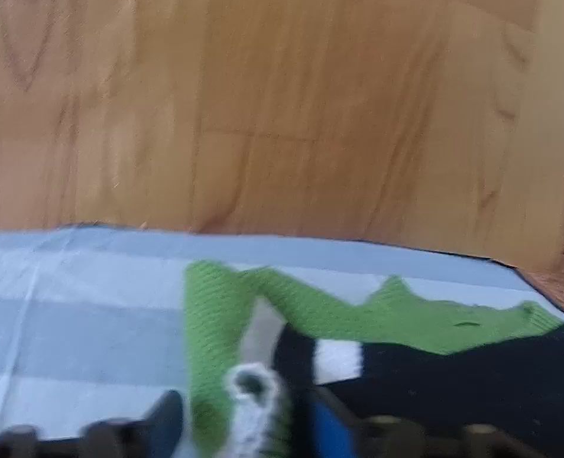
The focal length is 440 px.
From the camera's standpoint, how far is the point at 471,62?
1.035ft

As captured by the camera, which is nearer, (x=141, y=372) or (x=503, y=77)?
(x=141, y=372)

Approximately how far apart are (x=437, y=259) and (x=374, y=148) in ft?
0.36

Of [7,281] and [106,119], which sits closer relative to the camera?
[7,281]

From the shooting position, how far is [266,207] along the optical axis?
0.33 metres

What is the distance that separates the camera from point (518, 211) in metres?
0.37

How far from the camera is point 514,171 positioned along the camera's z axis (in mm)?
356

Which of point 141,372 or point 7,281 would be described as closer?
point 141,372

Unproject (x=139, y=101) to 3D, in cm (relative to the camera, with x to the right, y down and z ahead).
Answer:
(-9.6, -9.1, 28.5)

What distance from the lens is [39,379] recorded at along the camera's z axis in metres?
0.16

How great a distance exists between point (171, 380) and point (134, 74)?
206 mm

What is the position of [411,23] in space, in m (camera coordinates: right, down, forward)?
(0.097, -0.157, 0.297)

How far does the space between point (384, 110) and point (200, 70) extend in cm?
13.8

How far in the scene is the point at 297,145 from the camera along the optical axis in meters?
0.32

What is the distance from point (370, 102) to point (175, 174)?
153 mm

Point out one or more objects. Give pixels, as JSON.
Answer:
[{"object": "little green striped sweater", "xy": [465, 389]}]

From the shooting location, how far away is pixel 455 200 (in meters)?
0.36

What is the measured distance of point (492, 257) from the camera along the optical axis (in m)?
0.38
